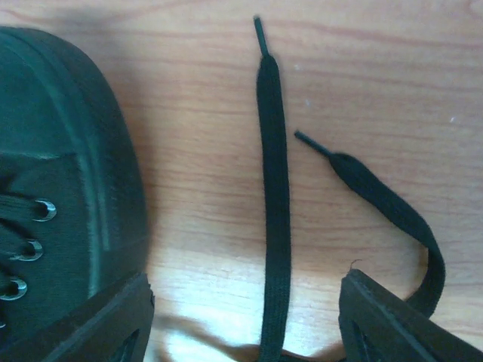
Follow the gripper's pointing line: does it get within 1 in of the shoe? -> no
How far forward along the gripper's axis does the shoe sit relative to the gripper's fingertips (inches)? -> 0.8
